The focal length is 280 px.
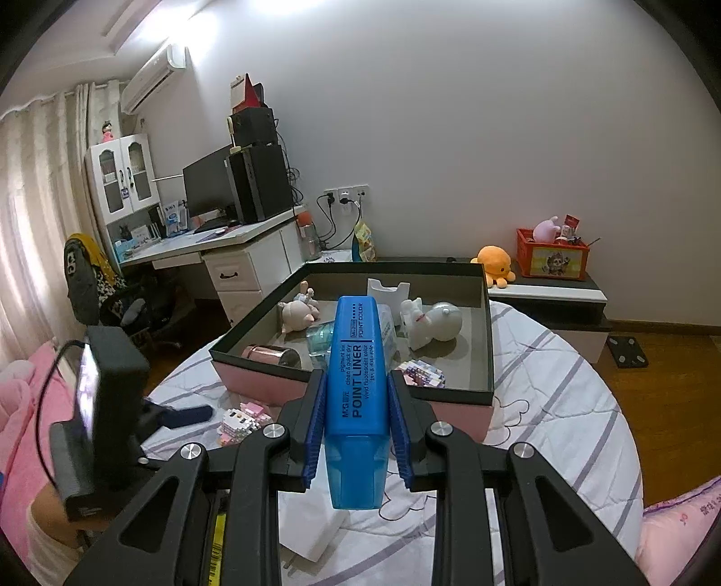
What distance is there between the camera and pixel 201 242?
112.9cm

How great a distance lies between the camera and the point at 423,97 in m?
0.95

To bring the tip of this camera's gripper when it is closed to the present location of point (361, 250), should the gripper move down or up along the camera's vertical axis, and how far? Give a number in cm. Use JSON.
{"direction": "up", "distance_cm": 31.1}

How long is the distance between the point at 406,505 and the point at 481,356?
0.556 ft

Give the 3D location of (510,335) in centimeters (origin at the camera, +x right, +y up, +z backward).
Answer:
(18.3, -3.0, -29.0)

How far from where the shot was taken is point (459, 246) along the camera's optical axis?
1270mm

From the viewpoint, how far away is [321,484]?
0.589 ft

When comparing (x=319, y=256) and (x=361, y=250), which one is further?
(x=319, y=256)

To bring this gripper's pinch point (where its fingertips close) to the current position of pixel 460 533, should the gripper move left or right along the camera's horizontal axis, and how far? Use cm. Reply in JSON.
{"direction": "right", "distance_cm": 2.0}

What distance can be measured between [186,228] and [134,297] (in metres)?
0.66

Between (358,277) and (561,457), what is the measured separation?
1.150ft

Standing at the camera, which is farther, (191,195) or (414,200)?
(191,195)

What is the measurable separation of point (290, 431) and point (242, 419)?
183mm

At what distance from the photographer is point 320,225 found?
57.42 inches

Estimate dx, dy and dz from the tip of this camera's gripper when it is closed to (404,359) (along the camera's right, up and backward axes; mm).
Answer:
(51, -15, -156)

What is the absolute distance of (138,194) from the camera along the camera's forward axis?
160.8 centimetres

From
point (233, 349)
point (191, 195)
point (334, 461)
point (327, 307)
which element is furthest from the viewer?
point (191, 195)

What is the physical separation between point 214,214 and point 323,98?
997 millimetres

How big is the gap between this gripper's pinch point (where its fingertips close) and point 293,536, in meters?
0.12

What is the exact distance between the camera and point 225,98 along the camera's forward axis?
1.21 meters

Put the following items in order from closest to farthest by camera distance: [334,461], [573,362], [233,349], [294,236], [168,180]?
[334,461]
[573,362]
[233,349]
[294,236]
[168,180]

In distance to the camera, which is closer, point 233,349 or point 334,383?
point 334,383

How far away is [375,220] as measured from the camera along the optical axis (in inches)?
53.27

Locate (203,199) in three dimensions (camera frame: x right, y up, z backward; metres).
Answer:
(-0.945, 0.684, -1.452)

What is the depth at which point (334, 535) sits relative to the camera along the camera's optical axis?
0.14 meters

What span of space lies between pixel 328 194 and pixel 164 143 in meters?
1.54

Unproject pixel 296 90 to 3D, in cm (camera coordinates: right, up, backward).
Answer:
(-30.2, 113.2, -108.7)
